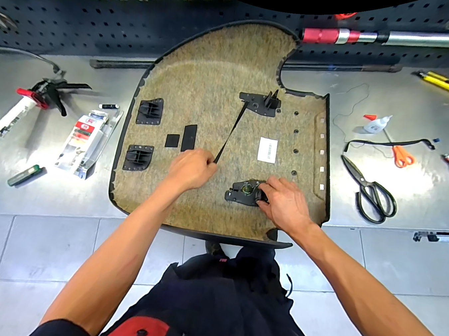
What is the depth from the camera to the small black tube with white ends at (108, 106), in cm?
63.1
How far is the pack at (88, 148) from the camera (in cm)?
59.2
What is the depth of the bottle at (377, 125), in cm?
58.1
